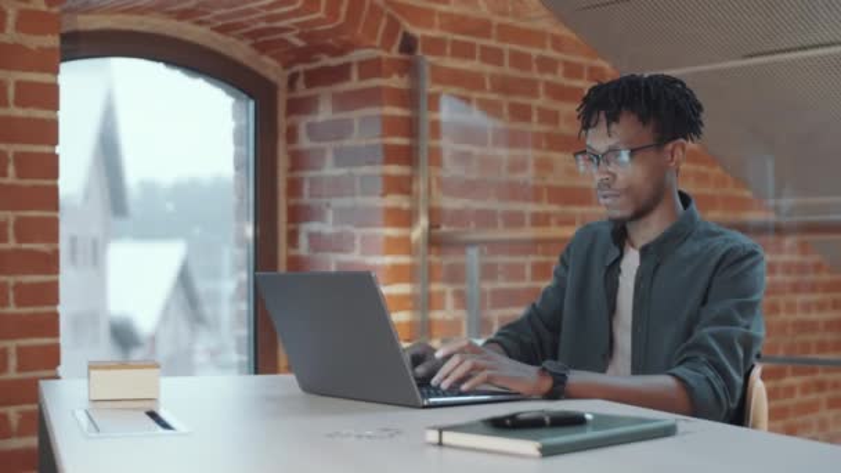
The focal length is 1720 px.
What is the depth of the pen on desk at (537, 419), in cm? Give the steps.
Edge pixels: (485, 422), (589, 416)
True span ~ 13.7 cm
Apparent span = sqrt((589 - 485)**2 + (422 - 416)**2) = 104 px
Distance from the camera = focal length * true span / apparent span = 1720 * 13.7 / 104 = 226.6 cm
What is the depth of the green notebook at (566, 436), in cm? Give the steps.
Edge pixels: (427, 442), (677, 425)
True span ~ 32.5 cm
Apparent span = sqrt((677 - 427)**2 + (442 - 425)**2) = 251 px
Distance from the camera = focal length * true span / apparent span = 1720 * 32.5 / 251 = 222.7 cm
